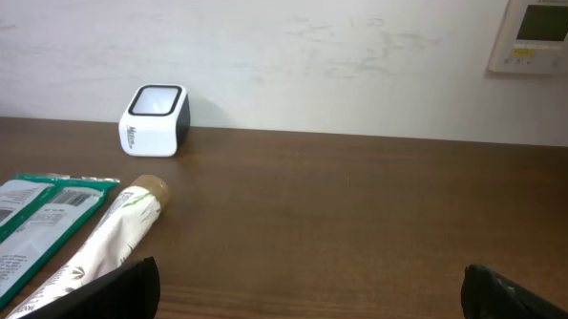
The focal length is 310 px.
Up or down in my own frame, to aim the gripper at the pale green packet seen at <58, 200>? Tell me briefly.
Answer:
Move down.
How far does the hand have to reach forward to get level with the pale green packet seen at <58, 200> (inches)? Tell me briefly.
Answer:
Approximately 9.7 inches.
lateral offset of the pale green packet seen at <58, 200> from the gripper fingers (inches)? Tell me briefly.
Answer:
It comes to 11.7 inches left.
